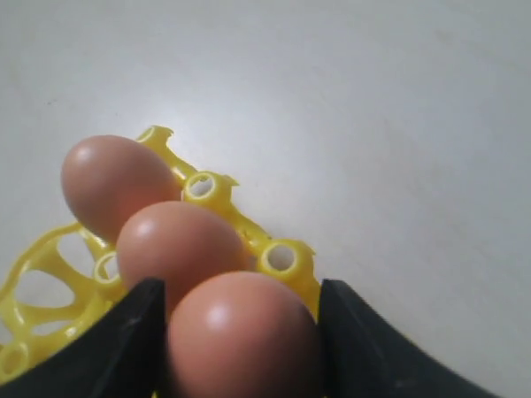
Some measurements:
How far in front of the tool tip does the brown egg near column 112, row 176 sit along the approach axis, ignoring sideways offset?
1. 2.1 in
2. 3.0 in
1.
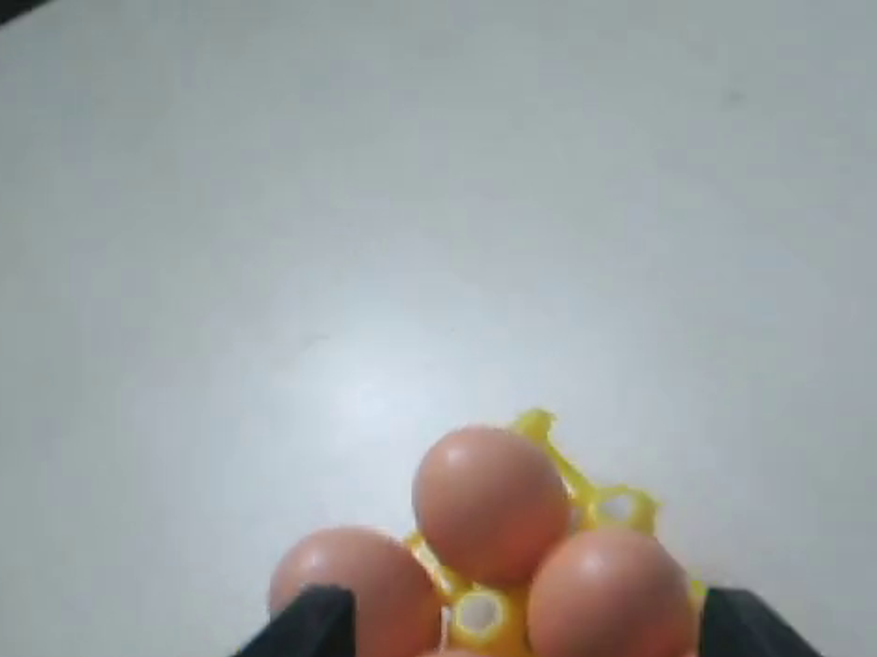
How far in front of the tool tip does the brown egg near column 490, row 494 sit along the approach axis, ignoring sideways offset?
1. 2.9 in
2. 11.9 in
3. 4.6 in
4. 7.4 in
3.
